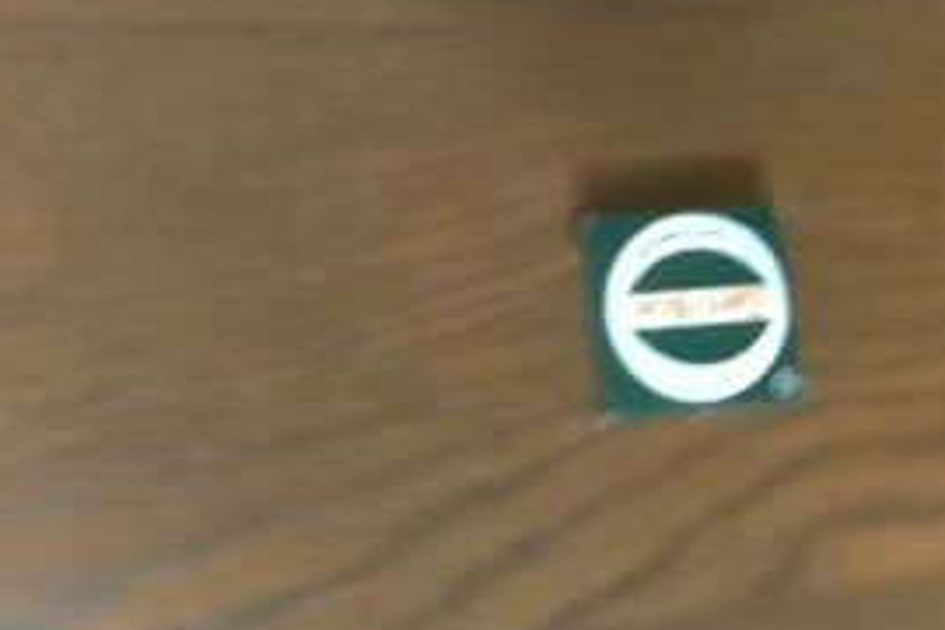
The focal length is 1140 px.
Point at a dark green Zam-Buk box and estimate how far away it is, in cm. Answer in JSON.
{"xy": [694, 309], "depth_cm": 34.1}
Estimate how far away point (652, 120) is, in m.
0.380
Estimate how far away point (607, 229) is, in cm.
34.3
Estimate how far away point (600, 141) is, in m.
0.376
